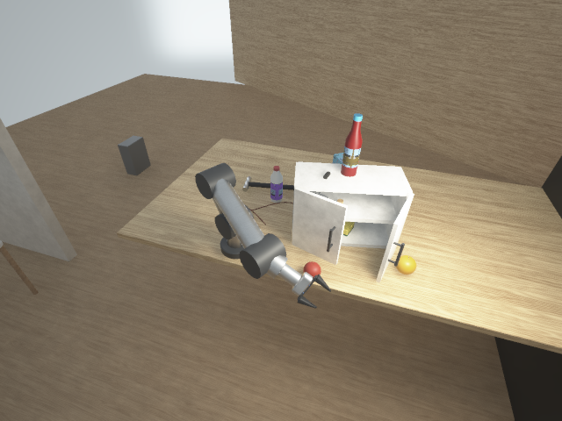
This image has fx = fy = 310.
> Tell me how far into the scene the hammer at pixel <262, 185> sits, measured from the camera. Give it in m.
1.61
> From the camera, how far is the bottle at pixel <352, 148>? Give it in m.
1.11
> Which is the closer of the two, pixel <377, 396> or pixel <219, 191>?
pixel <219, 191>
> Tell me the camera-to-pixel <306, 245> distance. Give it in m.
1.24
